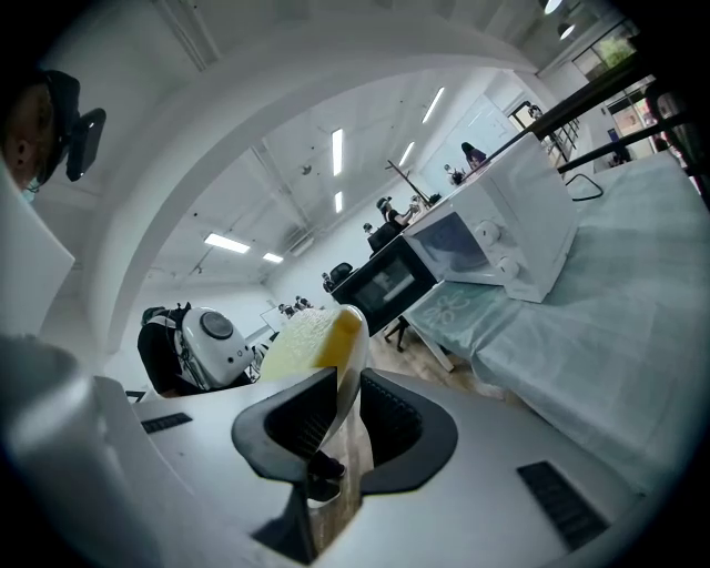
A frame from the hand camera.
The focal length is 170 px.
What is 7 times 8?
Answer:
56
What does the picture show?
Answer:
A fisheye view of a gripper holding a yellow and white object near an open white microwave in a large bright room.
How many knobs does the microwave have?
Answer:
Two knobs
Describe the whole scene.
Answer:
A gripper with black jaws holds a pale yellow and white object in a bright, white-walled room. To the right, a white microwave with its door open sits on a table covered with a pale cloth. Several people are in the room, and one on the left wears a white backpack-like device.
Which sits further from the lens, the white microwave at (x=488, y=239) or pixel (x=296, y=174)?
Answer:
pixel (x=296, y=174)
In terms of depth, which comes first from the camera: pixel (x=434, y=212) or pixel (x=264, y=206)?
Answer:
pixel (x=434, y=212)
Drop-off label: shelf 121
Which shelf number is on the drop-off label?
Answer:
The label says shelf 121.
